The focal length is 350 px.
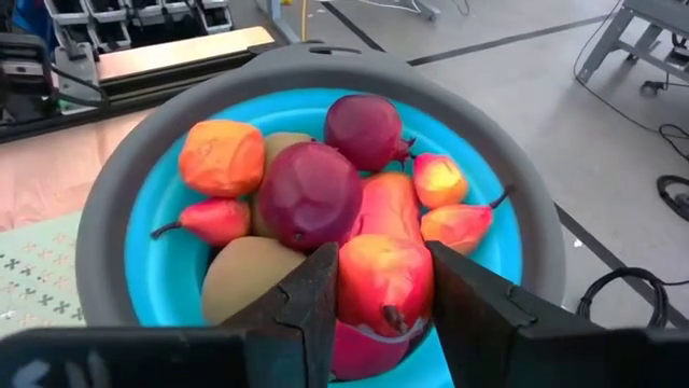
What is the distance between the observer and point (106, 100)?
19.68 inches

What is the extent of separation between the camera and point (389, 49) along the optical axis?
2450 millimetres

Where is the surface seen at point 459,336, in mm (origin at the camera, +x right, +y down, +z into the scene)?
(26, 32, 79)

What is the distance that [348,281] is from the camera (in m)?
0.09

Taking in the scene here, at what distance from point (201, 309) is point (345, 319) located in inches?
3.19

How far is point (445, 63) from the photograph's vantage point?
2371mm

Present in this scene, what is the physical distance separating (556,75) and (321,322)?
2843 millimetres

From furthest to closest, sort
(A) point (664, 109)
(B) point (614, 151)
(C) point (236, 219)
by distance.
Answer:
(A) point (664, 109), (B) point (614, 151), (C) point (236, 219)

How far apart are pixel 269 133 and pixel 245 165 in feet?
0.16

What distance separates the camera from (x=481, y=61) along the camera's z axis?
241.4cm

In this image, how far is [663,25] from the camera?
1.82 m

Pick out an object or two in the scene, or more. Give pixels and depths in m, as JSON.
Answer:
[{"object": "bowl", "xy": [108, 216], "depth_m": 0.139}, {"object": "oblong fruit", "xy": [384, 268], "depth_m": 0.088}]

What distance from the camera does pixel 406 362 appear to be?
15.5cm

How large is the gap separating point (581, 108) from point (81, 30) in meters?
2.84

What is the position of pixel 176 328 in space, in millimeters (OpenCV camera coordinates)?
(-18, 14, 36)

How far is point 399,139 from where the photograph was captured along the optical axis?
20.2cm

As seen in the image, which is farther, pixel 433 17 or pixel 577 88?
pixel 433 17

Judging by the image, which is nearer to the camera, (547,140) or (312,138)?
(312,138)
